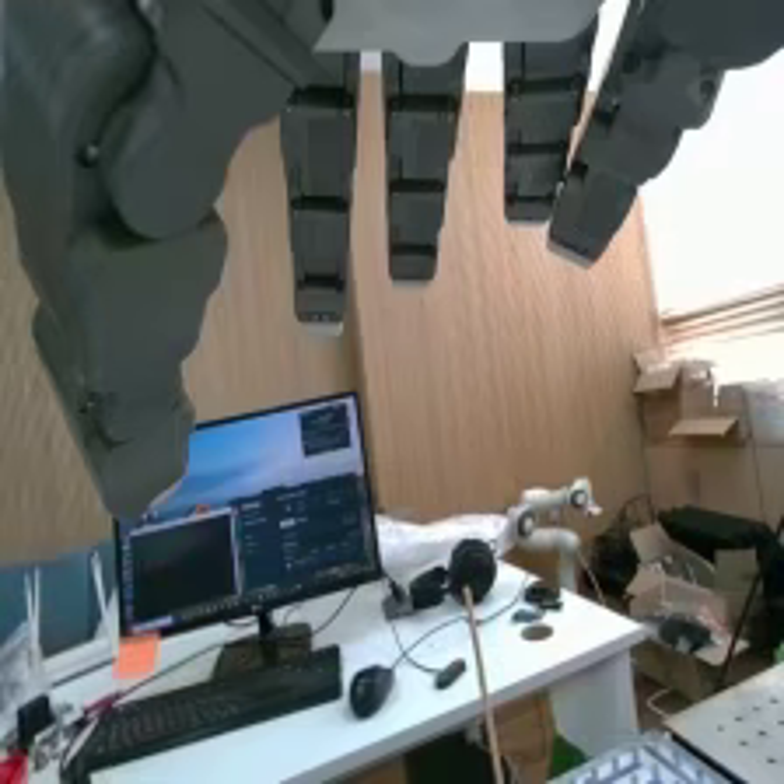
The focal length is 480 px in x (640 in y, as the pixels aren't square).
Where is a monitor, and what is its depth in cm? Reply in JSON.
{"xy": [271, 509], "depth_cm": 105.0}
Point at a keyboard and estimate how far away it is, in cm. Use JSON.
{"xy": [162, 722], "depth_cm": 81.9}
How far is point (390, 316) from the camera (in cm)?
278.6
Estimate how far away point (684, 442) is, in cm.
303.3
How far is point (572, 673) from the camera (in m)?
0.792
